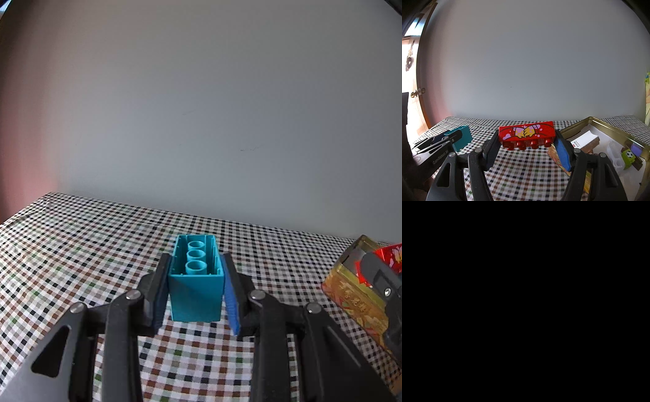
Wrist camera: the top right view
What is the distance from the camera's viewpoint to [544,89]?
36.6cm

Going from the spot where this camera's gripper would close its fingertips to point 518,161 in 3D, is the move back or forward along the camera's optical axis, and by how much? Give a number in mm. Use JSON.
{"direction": "forward", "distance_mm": 98}

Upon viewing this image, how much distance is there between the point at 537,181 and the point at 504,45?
0.446m

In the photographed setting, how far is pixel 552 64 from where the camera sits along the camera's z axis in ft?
1.091

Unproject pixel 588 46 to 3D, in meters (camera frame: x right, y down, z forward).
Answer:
(0.245, -0.238, 0.287)

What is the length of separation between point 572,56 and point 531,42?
0.530 ft

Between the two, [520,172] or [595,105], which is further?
[595,105]

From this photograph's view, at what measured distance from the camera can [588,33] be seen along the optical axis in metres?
0.264

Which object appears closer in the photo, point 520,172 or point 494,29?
point 520,172

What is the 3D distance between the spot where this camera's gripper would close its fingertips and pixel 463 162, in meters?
0.090

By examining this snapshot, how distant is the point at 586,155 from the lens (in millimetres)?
62

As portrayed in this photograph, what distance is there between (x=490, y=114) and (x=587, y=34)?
0.562m

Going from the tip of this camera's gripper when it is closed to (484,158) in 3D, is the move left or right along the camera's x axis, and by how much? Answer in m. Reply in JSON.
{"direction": "left", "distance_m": 0.036}

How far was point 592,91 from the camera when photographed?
342 millimetres

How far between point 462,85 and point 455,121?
0.684 feet

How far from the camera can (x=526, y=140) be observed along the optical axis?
3.78 inches

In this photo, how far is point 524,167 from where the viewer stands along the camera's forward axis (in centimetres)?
21.0

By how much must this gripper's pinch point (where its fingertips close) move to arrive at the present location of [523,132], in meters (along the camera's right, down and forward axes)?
(-0.005, -0.008, -0.028)

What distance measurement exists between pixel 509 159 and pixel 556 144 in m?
0.193

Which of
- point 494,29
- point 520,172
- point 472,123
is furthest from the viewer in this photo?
point 472,123

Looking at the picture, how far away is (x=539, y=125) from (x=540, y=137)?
0.049 ft

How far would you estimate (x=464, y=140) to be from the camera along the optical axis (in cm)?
18.9

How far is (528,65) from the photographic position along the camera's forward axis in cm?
34.4

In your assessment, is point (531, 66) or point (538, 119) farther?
point (538, 119)

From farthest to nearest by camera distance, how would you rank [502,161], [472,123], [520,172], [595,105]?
1. [472,123]
2. [595,105]
3. [502,161]
4. [520,172]

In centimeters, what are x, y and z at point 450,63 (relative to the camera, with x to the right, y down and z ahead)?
(-41.2, -22.3, 37.0)

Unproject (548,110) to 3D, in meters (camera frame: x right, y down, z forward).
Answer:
(0.087, 0.022, 0.389)
